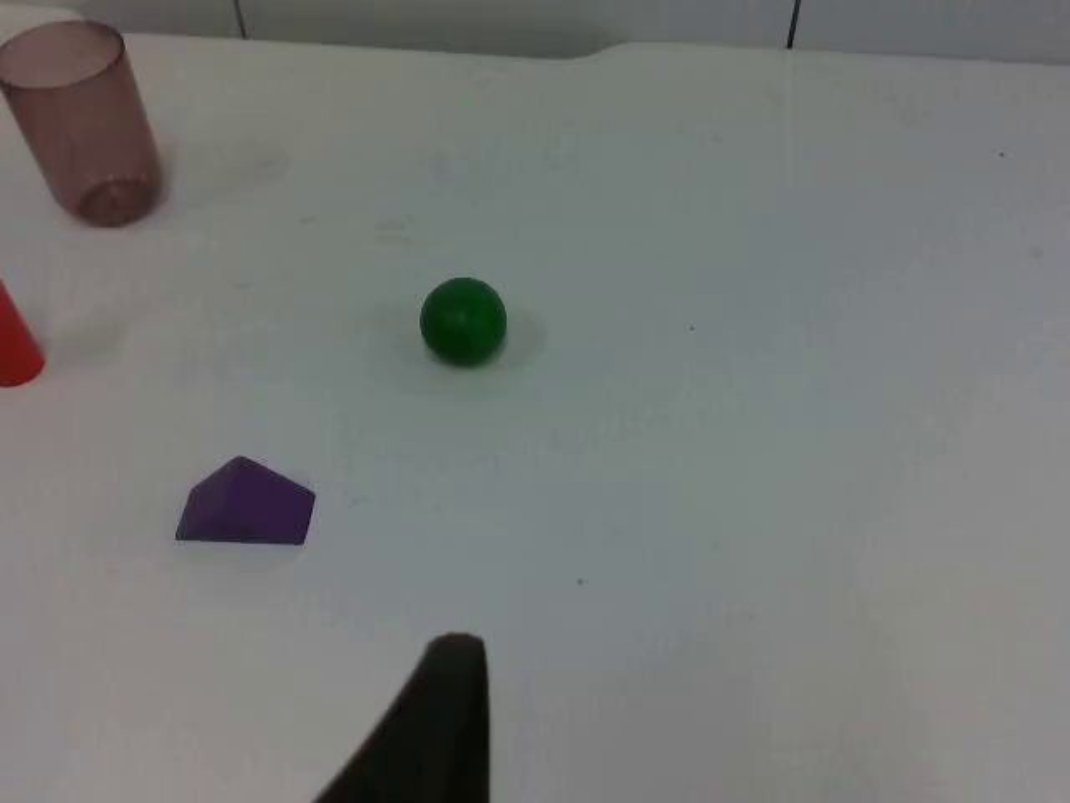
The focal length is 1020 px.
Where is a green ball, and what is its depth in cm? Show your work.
Location: (462, 317)
Edge pixels: (463, 278), (463, 365)
Apparent size = 365 - 278 = 87 px
Actual size ≈ 4.4 cm
Distance from the camera = focal length * actual size / apparent size = 1020 * 4.4 / 87 = 51.6 cm
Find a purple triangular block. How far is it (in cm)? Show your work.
Location: (246, 502)
Edge pixels: (190, 497), (313, 503)
Apparent size = sqrt((313 - 190)^2 + (503 - 497)^2) = 123 px
Actual size ≈ 5.7 cm
Distance from the camera = focal length * actual size / apparent size = 1020 * 5.7 / 123 = 47.3 cm
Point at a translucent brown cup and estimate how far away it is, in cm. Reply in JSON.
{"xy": [69, 87], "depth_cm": 53.3}
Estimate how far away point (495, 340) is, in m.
0.520
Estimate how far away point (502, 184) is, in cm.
63.8
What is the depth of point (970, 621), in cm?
43.2
